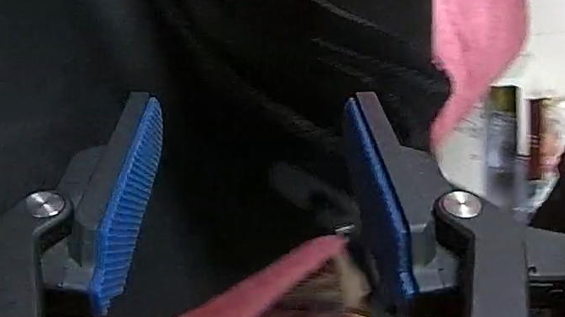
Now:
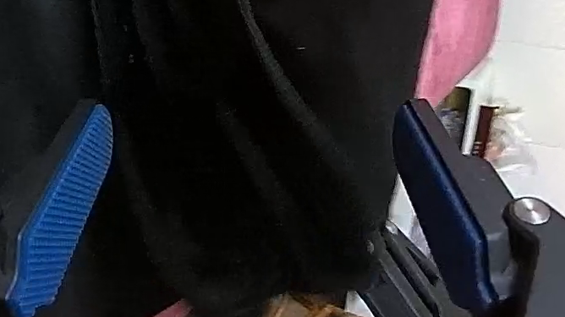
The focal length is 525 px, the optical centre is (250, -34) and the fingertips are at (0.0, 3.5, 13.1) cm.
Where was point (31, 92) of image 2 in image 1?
[118, 93]
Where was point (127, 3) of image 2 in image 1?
[182, 16]
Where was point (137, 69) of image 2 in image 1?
[195, 69]
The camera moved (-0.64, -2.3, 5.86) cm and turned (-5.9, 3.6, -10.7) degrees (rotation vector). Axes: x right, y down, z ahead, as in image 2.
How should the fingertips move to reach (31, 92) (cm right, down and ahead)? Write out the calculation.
Match in image 1: (118, 93)
Lens distortion: large, but it has little effect on this depth
With the camera's turn undone = (118, 93) rotated by (5.9, -3.6, 10.7) degrees = (69, 10)
Disparity in y = 10 - 92 = -82 px
Pixels from centre = 10 - (-34) = 44 px
Depth = (focal length × move down - pixels from centre × move ahead) / disparity = (525 × (-2.3) - 44 × 5.86) / (-82) = (-1207.5 - 257.84) / (-82) = -1465.34 / (-82) = 17.9 cm
Right of the camera ≈ -8.1 cm
Down from the camera ≈ 4.7 cm
From the fingertips = (right, down, depth) - fingertips = (-8.1, 4.7, 17.9) - (0.0, 3.5, 13.1) = (-8.1, 1.2, 4.8) cm
Would closing now pinch that exact spot? no
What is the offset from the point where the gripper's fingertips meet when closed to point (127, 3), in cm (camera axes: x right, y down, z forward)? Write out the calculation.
Match in image 1: (182, 16)
Lens distortion: small
With the camera's turn undone = (182, 16) rotated by (5.9, -3.6, 10.7) degrees = (145, -54)
Disparity in y = -54 - 3 = -57 px
Pixels from centre = -54 - (-34) = -20 px
Depth = (focal length × move down - pixels from centre × move ahead) / disparity = (525 × (-2.3) - (-20) × 5.86) / (-57) = (-1207.5 - (-117.2)) / (-57) = -1090.3 / (-57) = 19.1 cm
Right of the camera = (x - centre x) × depth / focal length = (127 - 250) × 19.1 / 525 = -4.5 cm
Down from the camera = (y - centre y) × depth / focal length = (3 - (-34)) × 19.1 / 525 = 1.3 cm
From the fingertips = (right, down, depth) - fingertips = (-4.5, 1.3, 19.1) - (0.0, 3.5, 13.1) = (-4.5, -2.2, 6.0) cm
Would closing now pinch that exact spot? no
